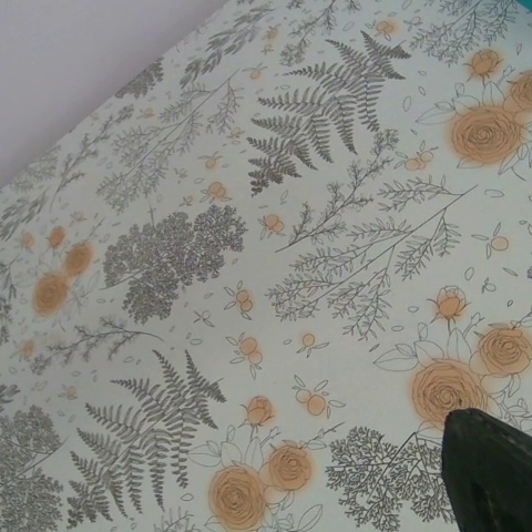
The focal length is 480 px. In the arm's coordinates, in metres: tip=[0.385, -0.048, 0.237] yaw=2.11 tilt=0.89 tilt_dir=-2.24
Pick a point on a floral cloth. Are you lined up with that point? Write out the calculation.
Floral cloth: pixel (333, 246)
Where the gripper would land if lowered vertically: (368, 447)
Error right in the picture ≈ -0.007 m
Error up in the picture ≈ 0.132 m
Picture right, in the arm's axes = (cos(yaw), sin(yaw)) = (cos(2.11), sin(2.11)) = (-0.513, 0.858)
Picture up, in the arm's axes = (-sin(yaw), cos(yaw)) = (-0.858, -0.513)
Move = error right × picture right + error up × picture up = -0.007 × (-0.513, 0.858) + 0.132 × (-0.858, -0.513) = (-0.110, -0.074) m
New position = tip + move = (0.385, -0.048) + (-0.110, -0.074) = (0.275, -0.122) m
Length of the move = √((-0.110)² + (-0.074)²) = 0.133 m
Lined up (within 0.02 m)? 0.133 ≥ 0.02, so no
